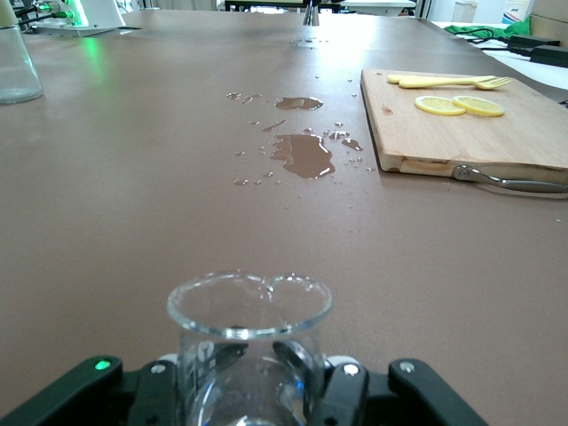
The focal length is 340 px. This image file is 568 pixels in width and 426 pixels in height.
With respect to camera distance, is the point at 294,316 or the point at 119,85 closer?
the point at 294,316

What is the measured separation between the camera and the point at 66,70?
58.5 centimetres

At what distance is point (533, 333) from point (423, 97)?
32.8 centimetres

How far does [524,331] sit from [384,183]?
15.0 cm

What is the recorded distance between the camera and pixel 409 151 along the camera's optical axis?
29.9cm

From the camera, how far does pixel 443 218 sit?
24.8cm

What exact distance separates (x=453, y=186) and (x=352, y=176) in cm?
8.4

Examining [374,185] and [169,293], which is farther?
[374,185]

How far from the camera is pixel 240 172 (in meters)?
0.298

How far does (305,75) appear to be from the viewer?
580mm

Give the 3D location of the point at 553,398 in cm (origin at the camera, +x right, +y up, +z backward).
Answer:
(11.2, -7.7, -14.3)

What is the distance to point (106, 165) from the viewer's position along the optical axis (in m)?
0.304

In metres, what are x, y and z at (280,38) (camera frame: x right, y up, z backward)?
(-0.014, 0.463, -0.899)

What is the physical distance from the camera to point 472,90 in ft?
1.547

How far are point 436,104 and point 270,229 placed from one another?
0.288 metres

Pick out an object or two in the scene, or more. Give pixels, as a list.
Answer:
- glass cup (249, 307)

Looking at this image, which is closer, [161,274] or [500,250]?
[161,274]

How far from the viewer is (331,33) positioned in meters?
1.013
